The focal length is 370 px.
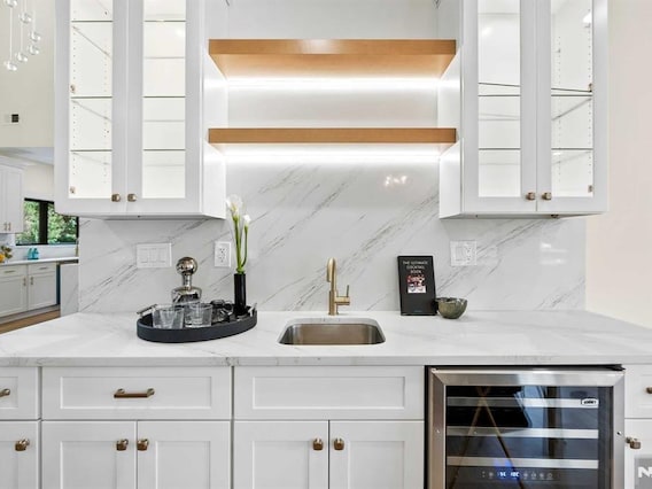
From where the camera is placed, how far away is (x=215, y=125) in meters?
1.82

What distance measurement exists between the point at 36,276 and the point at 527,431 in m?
7.58

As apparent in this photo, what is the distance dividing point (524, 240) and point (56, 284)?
783 cm

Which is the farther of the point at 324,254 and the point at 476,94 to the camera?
the point at 324,254

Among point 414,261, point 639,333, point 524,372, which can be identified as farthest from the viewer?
point 414,261

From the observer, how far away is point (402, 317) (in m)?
1.85

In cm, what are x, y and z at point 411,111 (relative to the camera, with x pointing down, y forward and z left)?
(-70, 197, -46)

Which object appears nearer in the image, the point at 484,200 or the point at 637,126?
the point at 484,200

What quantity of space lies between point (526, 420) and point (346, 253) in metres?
1.09

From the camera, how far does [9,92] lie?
6.09m

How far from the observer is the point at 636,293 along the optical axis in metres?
2.01

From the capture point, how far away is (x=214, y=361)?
129 centimetres

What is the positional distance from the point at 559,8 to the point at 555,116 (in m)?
0.48

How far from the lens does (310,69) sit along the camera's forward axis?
6.06 feet

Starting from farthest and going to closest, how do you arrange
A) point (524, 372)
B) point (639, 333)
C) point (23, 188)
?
point (23, 188) → point (639, 333) → point (524, 372)

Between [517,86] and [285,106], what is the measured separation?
1.12 m

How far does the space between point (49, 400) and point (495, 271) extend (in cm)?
198

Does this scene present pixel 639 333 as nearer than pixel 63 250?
Yes

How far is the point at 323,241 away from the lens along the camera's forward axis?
1995mm

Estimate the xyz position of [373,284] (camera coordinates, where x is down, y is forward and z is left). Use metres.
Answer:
(0.21, 1.98, -0.26)

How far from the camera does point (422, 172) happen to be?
1.97 metres

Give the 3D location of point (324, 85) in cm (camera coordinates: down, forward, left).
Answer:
(-84, 199, 1)

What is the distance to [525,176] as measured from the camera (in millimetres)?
1614
